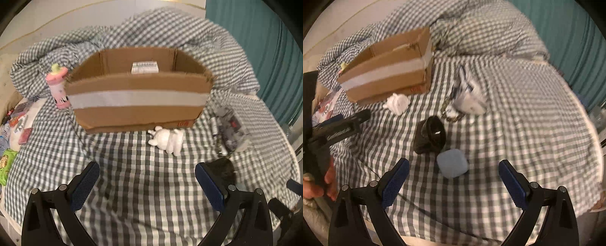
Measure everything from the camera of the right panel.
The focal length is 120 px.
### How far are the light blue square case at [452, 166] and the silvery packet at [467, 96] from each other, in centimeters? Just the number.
12.1

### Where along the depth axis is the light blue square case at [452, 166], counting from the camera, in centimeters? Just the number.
18.6

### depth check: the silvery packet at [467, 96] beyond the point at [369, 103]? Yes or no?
no

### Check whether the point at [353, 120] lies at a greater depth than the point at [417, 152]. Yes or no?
no

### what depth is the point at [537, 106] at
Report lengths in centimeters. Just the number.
24.9

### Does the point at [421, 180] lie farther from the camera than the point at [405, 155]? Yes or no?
no

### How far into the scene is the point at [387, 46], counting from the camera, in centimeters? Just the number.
32.0

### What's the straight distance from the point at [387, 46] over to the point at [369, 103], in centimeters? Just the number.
24.1

